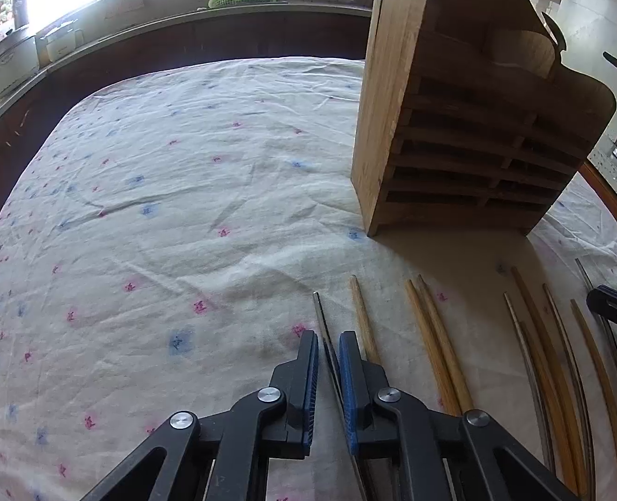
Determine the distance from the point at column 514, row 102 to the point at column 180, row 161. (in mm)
approx 222mm

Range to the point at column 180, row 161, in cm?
20.2cm from the camera.

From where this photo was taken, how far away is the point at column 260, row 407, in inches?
The depth is 2.7in.

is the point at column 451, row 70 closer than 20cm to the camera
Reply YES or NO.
YES

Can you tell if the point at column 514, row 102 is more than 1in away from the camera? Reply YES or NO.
YES

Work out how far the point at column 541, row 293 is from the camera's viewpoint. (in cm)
Its depth is about 14.7cm.

